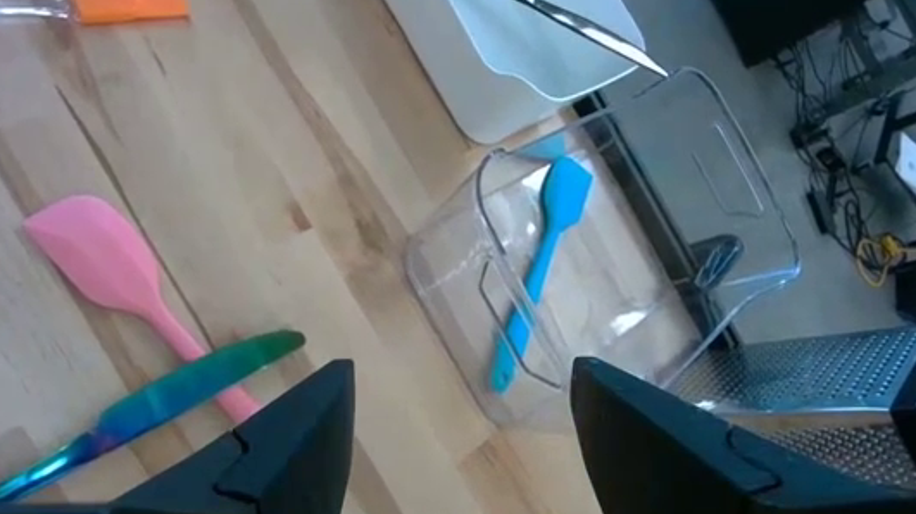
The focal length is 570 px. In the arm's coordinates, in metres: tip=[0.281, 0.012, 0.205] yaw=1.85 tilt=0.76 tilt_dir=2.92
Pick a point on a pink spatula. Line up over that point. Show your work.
Pink spatula: pixel (116, 276)
Where the gripper would land: (270, 433)
Error right in the image ≈ -0.084 m
Error up in the image ≈ 0.073 m
Image right, in the arm's axes = (cos(yaw), sin(yaw)) = (cos(1.85), sin(1.85)) = (-0.276, 0.961)
Image up, in the arm's axes = (-sin(yaw), cos(yaw)) = (-0.961, -0.276)
Move = error right * image right + error up * image up = -0.084 * (-0.276, 0.961) + 0.073 * (-0.961, -0.276) = (-0.047, -0.101) m
New position = tip + move = (0.281, 0.012) + (-0.047, -0.101) = (0.234, -0.089) m
Distance to move = sqrt((-0.047)^2 + (-0.101)^2) = 0.111 m
Lined up before the move (within 0.02 m)? 0.111 >= 0.02, so no
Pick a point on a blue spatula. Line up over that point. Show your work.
Blue spatula: pixel (544, 261)
Where the gripper would land: (270, 433)
Error right in the image ≈ 0.188 m
Error up in the image ≈ 0.126 m
Image right, in the arm's axes = (cos(yaw), sin(yaw)) = (cos(1.85), sin(1.85)) = (-0.276, 0.961)
Image up, in the arm's axes = (-sin(yaw), cos(yaw)) = (-0.961, -0.276)
Move = error right * image right + error up * image up = 0.188 * (-0.276, 0.961) + 0.126 * (-0.961, -0.276) = (-0.173, 0.146) m
New position = tip + move = (0.281, 0.012) + (-0.173, 0.146) = (0.108, 0.158) m
Distance to move = sqrt((-0.173)^2 + 0.146^2) = 0.226 m
Lined up before the move (within 0.02 m)? 0.226 >= 0.02, so no
